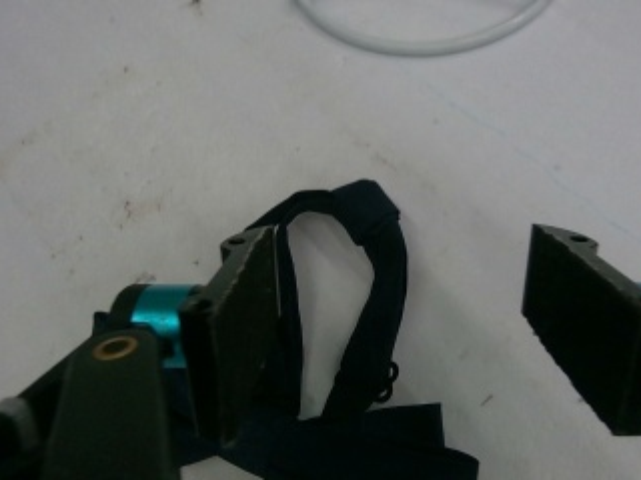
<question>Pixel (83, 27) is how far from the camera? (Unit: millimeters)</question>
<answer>230 millimeters</answer>
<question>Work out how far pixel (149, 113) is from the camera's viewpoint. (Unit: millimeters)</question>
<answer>200 millimeters</answer>
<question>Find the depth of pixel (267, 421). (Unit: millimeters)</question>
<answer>128 millimeters</answer>
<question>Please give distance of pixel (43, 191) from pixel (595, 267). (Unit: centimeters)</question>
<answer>20.6 centimeters</answer>
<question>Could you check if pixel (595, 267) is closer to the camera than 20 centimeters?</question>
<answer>yes</answer>
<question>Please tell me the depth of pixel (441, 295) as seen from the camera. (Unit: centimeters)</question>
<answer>14.6 centimeters</answer>
